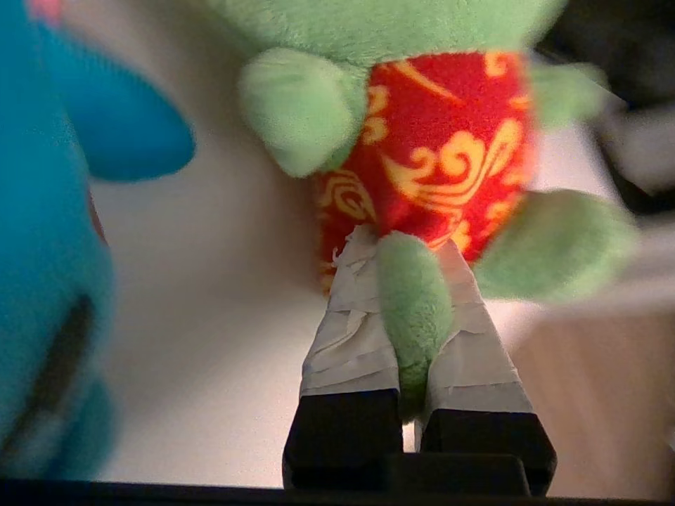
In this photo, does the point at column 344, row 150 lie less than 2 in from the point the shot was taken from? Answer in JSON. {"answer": false}
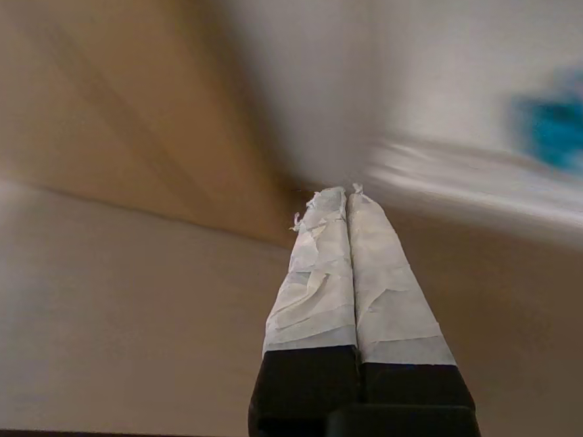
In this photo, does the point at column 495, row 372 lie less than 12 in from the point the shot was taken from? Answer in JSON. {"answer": false}
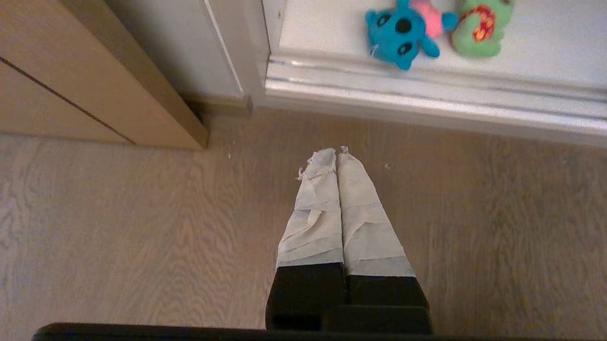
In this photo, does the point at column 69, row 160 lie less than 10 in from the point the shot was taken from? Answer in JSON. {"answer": false}
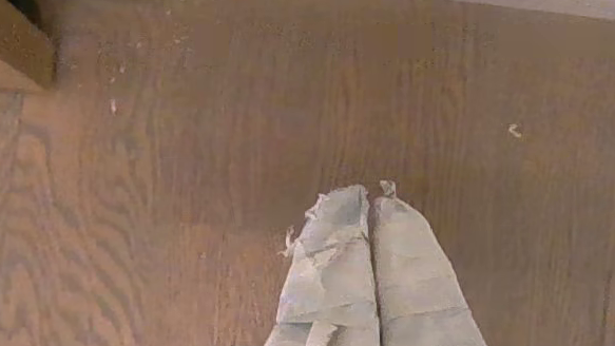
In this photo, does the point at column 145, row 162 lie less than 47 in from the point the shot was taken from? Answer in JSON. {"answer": true}
